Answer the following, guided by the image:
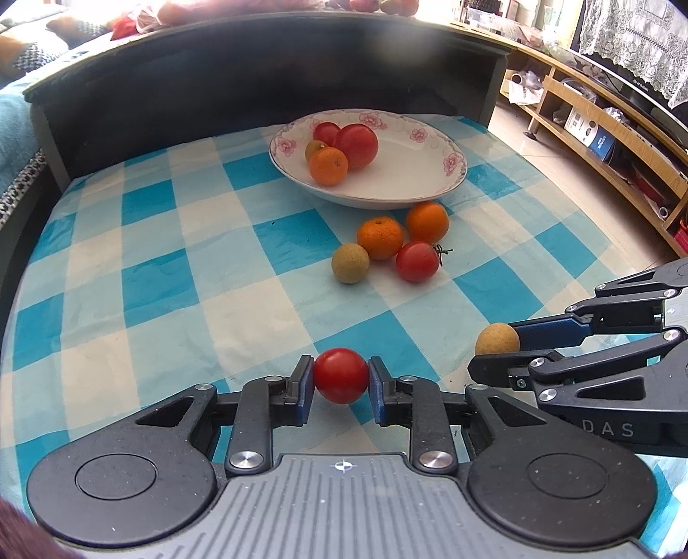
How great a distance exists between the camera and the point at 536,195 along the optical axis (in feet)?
0.98

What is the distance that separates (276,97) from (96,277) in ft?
0.89

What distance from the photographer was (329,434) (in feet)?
0.51

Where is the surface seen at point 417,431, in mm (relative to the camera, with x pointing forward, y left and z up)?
(73, -18, -34)

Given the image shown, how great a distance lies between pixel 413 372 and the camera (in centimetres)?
18.0

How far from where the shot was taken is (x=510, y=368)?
5.36 inches

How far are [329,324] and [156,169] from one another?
25.9 cm

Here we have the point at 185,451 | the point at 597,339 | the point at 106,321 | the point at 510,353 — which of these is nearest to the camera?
the point at 185,451

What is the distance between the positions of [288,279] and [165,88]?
0.855ft

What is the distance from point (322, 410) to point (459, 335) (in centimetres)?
9.9

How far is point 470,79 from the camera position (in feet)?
1.21

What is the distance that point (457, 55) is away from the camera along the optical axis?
0.33 meters

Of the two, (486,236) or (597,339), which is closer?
(597,339)

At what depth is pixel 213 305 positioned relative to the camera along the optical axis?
0.19 meters

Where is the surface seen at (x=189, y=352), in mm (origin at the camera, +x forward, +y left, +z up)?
(171, 92, -35)

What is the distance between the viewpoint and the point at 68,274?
0.19 metres

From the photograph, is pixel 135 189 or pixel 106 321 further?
pixel 135 189

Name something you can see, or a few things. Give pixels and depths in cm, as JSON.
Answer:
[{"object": "white floral bowl", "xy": [430, 172], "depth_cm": 28.9}, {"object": "dark raised panel", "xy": [258, 77], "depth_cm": 28.7}, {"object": "stemmed tomato", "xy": [416, 260], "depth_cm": 20.8}, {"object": "small red tomato", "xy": [340, 375], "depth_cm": 13.5}]
